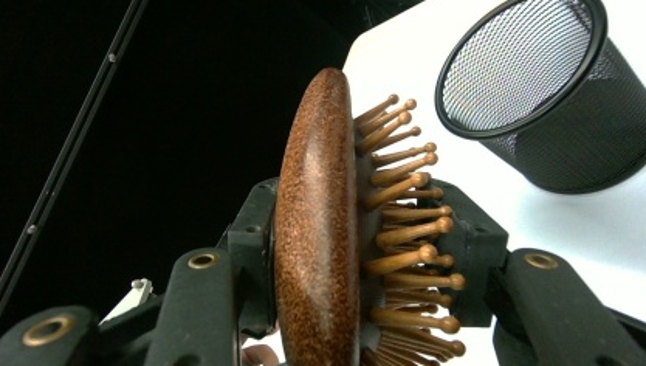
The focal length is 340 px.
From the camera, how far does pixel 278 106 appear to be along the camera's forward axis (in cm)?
135.6

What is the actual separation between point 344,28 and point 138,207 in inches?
44.30

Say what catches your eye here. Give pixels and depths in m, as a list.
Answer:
- wooden bristles [400,234]: 0.081 m

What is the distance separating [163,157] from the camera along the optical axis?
113.2 centimetres

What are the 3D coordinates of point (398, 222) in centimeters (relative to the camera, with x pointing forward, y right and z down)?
(9.0, 2.0, 1.1)

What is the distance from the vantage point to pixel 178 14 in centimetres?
111.7

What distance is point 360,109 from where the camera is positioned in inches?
19.05

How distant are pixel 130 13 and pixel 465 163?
1.142 meters

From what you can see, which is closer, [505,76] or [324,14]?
[505,76]

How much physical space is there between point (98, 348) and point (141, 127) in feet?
3.874

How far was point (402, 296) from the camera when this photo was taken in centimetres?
8.3

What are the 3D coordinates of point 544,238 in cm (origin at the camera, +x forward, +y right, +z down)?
(22.5, 14.9, 3.7)

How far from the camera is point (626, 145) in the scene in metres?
0.184

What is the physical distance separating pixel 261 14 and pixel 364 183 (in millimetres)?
1386

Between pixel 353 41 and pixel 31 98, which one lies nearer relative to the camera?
pixel 31 98

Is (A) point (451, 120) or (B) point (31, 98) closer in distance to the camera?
(A) point (451, 120)

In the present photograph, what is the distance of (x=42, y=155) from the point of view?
951 millimetres

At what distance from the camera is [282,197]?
7.2 cm
